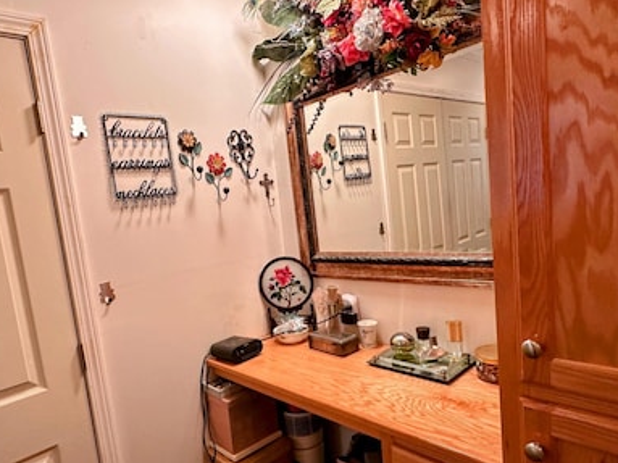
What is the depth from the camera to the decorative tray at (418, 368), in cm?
136.5
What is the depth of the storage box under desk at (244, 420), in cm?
162.2
